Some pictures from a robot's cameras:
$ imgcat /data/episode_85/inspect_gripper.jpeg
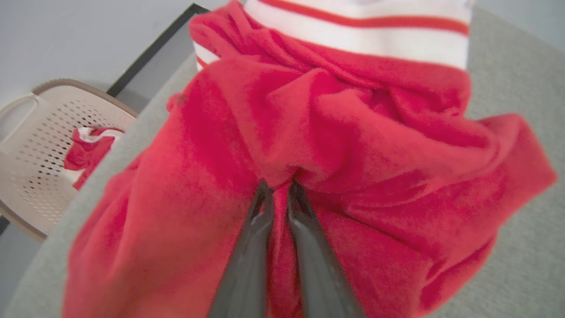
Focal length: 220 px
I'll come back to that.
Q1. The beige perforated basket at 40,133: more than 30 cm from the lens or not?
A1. Yes

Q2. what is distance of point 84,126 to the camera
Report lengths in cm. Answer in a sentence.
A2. Its depth is about 44.5 cm.

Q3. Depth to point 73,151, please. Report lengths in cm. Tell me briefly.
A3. Depth: 44.0 cm.

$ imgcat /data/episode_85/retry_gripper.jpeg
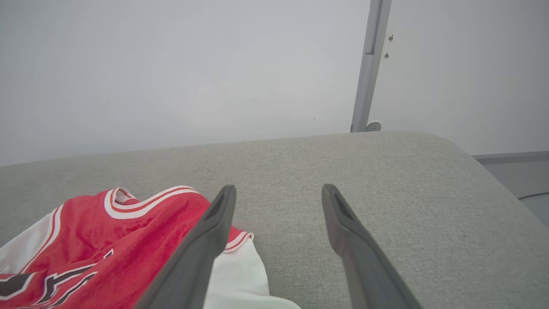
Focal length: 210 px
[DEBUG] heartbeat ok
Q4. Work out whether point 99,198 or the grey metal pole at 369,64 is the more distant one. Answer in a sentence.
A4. It's the grey metal pole at 369,64.

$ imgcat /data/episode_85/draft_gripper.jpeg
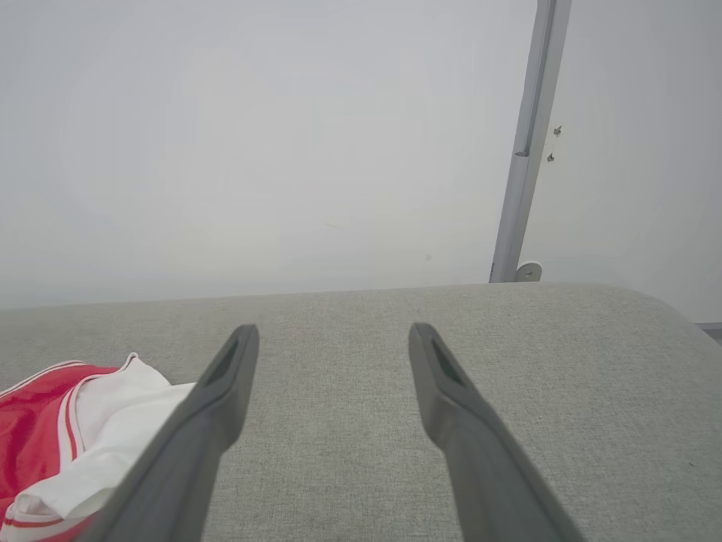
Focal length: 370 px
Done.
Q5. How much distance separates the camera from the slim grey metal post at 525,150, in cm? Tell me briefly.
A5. Approximately 59.1 cm.

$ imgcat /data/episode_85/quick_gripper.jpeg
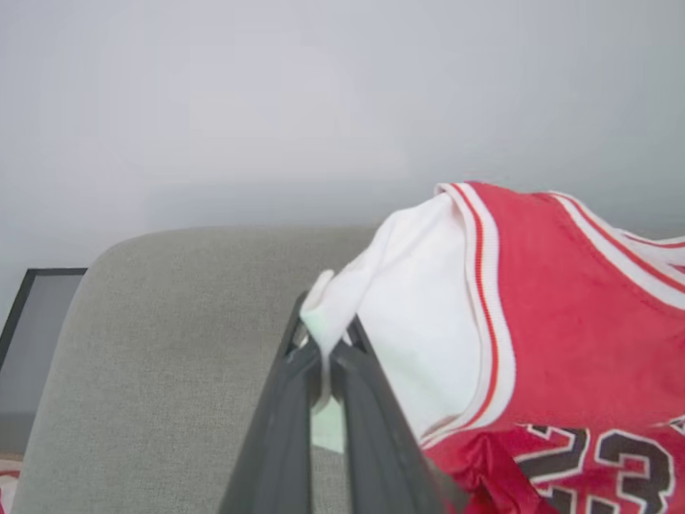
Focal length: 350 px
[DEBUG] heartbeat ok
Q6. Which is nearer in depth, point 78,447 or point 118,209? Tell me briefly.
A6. Looks like point 78,447.

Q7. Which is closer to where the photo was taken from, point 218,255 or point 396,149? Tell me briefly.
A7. Going with point 218,255.

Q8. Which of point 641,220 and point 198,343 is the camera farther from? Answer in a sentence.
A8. Point 641,220 is further away.

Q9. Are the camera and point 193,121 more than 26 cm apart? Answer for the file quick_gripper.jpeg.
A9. Yes

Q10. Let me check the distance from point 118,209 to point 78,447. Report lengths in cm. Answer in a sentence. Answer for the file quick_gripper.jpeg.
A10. I get 37.1 cm.

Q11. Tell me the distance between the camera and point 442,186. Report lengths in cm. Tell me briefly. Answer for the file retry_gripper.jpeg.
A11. 28.3 cm or so.

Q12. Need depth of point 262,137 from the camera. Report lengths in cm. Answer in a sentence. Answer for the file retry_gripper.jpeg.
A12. I'd say 58.4 cm.

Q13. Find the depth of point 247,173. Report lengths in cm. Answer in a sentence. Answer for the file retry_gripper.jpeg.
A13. Its depth is about 32.2 cm.

